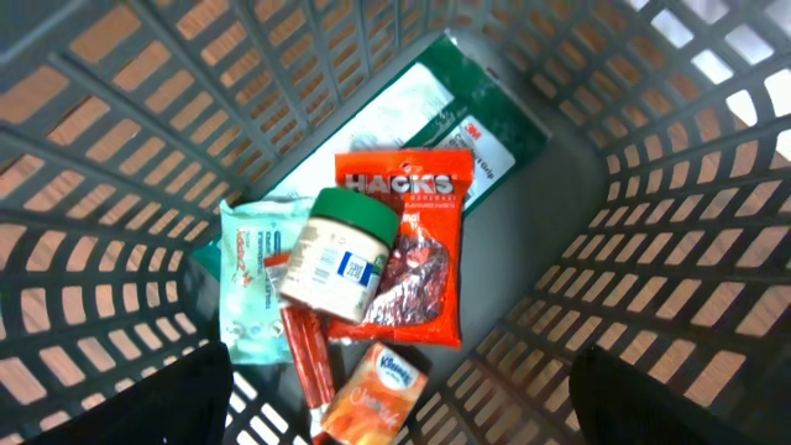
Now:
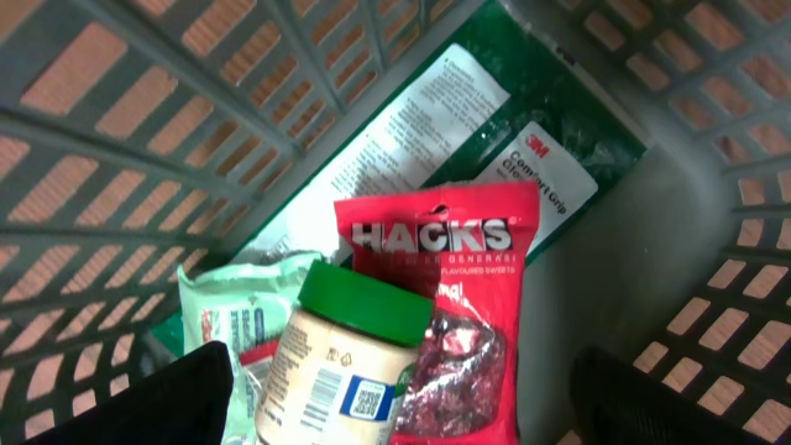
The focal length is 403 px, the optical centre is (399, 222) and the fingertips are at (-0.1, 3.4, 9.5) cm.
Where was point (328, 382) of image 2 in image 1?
[330, 254]
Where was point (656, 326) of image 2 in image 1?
[555, 256]
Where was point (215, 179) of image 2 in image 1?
[258, 133]
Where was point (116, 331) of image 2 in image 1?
[175, 243]
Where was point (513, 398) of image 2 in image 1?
[455, 300]
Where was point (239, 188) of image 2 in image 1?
[270, 146]
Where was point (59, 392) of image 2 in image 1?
[139, 276]
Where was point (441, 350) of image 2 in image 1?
[405, 264]
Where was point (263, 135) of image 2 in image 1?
[292, 106]
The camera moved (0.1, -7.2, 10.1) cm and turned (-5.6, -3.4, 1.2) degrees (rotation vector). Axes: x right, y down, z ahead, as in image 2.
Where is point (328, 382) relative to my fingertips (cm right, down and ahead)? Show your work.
Match in image 1: (330, 254)
Lens distortion: small
Corrected for the turn = (330, 254) rotated by (5.6, 3.4, -1.2) degrees = (355, 216)
Parallax in y = 216 - 382 = -166 px
Pixels from centre = 216 - 222 = -6 px
Depth = (focal length * move down - pixels from centre * move ahead) / parallax = (403 * (-7.2) - (-6) * 10.1) / (-166) = (-2901.6 - (-60.6)) / (-166) = -2841 / (-166) = 17.1 cm
Right of the camera = (x - centre x) * depth / focal length = (328 - 399) * 17.1 / 403 = -3.0 cm
Down from the camera = (y - centre y) * depth / focal length = (382 - 222) * 17.1 / 403 = 6.8 cm
Offset = (right, down, depth) - fingertips = (-3.0, 6.8, 17.1) - (-0.1, 3.4, 9.5) = (-2.9, 3.4, 7.6) cm
Would the fingertips close on that exact spot? no
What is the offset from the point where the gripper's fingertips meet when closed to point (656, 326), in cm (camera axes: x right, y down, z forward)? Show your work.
Match in image 1: (555, 256)
Lens distortion: small
Corrected for the turn = (555, 256) rotated by (5.6, 3.4, -1.2) degrees = (583, 213)
Parallax in y = 213 - 326 = -113 px
Pixels from centre = 213 - 222 = -9 px
Depth = (focal length * move down - pixels from centre * move ahead) / parallax = (403 * (-7.2) - (-9) * 10.1) / (-113) = (-2901.6 - (-90.9)) / (-113) = -2810.7 / (-113) = 24.9 cm
Right of the camera ≈ 16.1 cm
Down from the camera ≈ 6.5 cm
Offset = (right, down, depth) - fingertips = (16.1, 6.5, 24.9) - (-0.1, 3.4, 9.5) = (16.2, 3.1, 15.4) cm
Would the fingertips close on that exact spot? no
